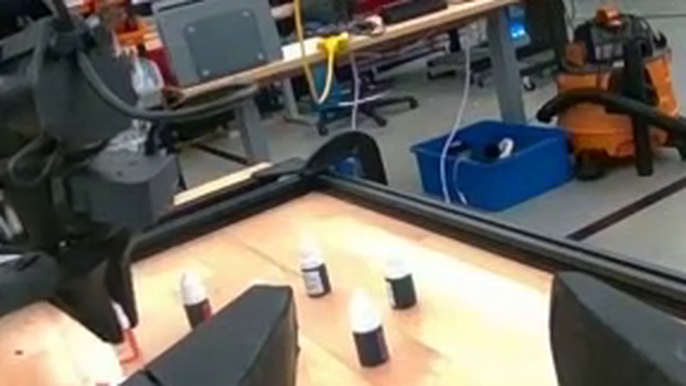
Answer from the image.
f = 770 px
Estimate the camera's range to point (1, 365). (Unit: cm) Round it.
61 centimeters.

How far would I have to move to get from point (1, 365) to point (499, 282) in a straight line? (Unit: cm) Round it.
39 centimeters.

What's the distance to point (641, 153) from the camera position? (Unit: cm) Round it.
286 centimeters.

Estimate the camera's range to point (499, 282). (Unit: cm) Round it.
54 centimeters.

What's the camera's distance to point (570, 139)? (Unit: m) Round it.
2.98 meters.

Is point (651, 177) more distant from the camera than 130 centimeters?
Yes.

